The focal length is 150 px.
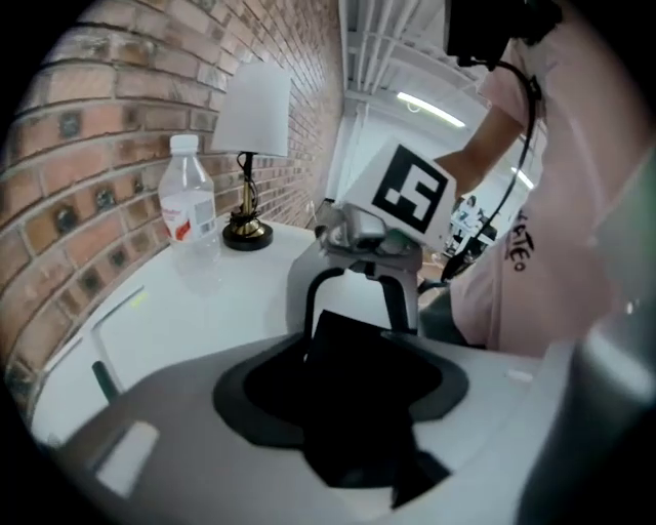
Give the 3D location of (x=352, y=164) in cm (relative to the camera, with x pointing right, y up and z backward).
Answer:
(44.6, 213.4, -310.4)

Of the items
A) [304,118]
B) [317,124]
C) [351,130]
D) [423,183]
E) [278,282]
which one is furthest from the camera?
[351,130]

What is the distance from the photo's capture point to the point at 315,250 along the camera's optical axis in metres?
0.123

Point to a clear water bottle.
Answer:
[187,201]

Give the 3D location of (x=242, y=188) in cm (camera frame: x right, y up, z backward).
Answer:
(-35.8, 28.9, -53.5)

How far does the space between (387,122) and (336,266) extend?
4.050 metres

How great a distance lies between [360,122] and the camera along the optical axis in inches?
105.15

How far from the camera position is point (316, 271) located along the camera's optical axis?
11.8 cm

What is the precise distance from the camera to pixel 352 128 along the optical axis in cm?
277.5

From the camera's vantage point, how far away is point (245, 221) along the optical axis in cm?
33.0

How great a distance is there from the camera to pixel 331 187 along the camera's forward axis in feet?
11.052

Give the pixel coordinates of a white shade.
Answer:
[251, 112]

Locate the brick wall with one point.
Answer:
[71,122]

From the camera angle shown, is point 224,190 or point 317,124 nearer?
point 224,190

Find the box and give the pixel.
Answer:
(355,395)

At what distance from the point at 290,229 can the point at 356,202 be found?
39.0 centimetres

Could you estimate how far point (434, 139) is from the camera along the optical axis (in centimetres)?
256.4

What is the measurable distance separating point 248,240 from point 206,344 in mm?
230

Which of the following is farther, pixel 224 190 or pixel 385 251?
pixel 224 190

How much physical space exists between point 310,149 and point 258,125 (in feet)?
4.715

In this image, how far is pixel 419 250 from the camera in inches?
5.06
